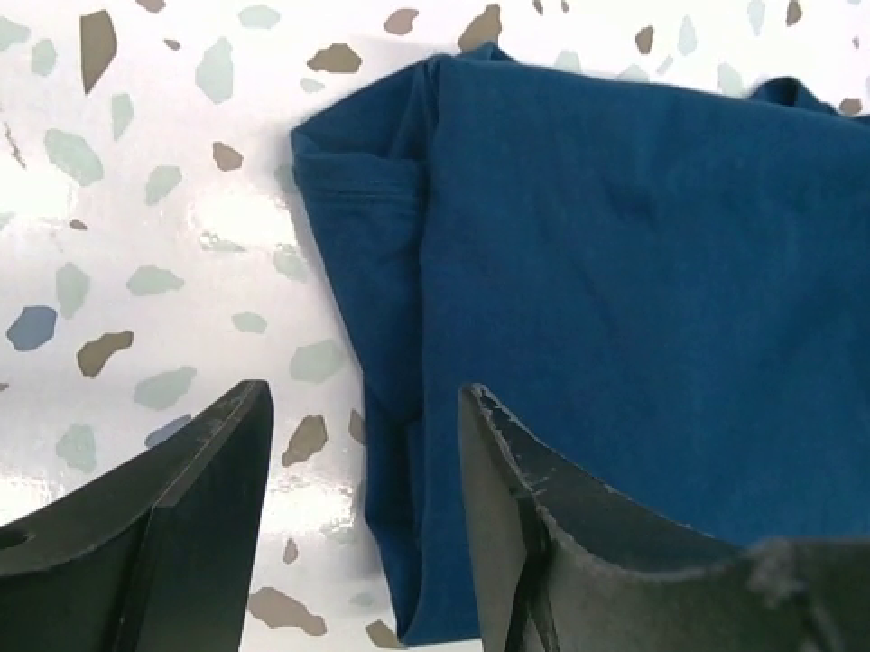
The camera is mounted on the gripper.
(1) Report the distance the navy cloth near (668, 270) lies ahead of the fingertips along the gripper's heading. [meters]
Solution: 0.092 meters
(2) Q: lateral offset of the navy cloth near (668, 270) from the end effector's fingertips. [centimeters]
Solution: Right: 10.6 centimeters
